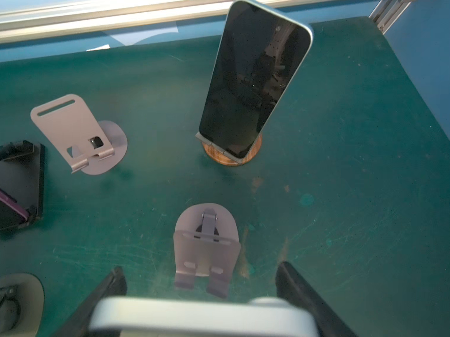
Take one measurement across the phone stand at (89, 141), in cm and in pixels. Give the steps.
Real size ≈ 11.1 cm
Edges: (56, 99), (110, 168)
Size in pixels = √((110 - 56)² + (168 - 99)²) = 88 px
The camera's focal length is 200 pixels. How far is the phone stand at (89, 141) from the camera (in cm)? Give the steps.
Distance from the camera = focal length · real size / size in pixels = 200 · 11.1 / 88 = 25.2 cm
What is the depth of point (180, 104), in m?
0.331
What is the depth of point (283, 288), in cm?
8.7
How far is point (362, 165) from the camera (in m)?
0.284
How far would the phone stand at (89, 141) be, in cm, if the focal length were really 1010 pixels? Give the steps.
Distance from the camera = focal length · real size / size in pixels = 1010 · 11.1 / 88 = 127.4 cm
